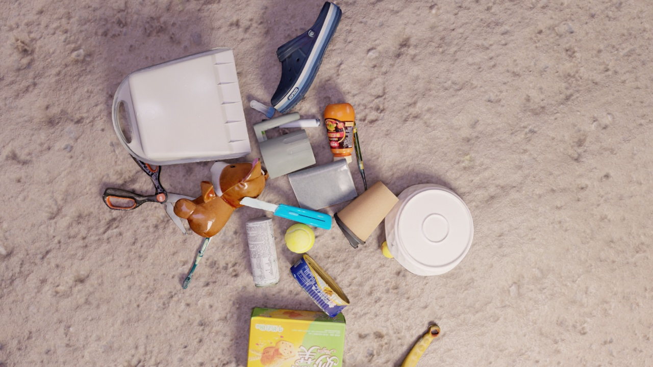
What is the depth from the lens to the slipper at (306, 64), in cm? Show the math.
Edge pixels: (328, 1), (279, 112)
Actual size across the line of sight ≈ 25.2 cm
Size in pixels = sqrt((328 - 279)^2 + (112 - 1)^2) = 121 px
Focal length ≈ 470 px
Depth = focal length * actual size / size in pixels = 470 * 25.2 / 121 = 97.9 cm
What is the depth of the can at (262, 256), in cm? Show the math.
Edge pixels: (257, 217), (267, 286)
Actual size across the line of sight ≈ 15.1 cm
Size in pixels = sqrt((267 - 257)^2 + (286 - 217)^2) = 70 px
Depth = focal length * actual size / size in pixels = 470 * 15.1 / 70 = 101.4 cm
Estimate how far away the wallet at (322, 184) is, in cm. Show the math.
Edge pixels: (294, 194), (352, 177)
Actual size across the line of sight ≈ 13.1 cm
Size in pixels = sqrt((352 - 294)^2 + (194 - 177)^2) = 60 px
Depth = focal length * actual size / size in pixels = 470 * 13.1 / 60 = 102.6 cm
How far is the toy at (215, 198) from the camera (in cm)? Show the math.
Edge pixels: (190, 227), (258, 159)
Actual size across the line of sight ≈ 20.1 cm
Size in pixels = sqrt((258 - 190)^2 + (227 - 159)^2) = 96 px
Depth = focal length * actual size / size in pixels = 470 * 20.1 / 96 = 98.4 cm
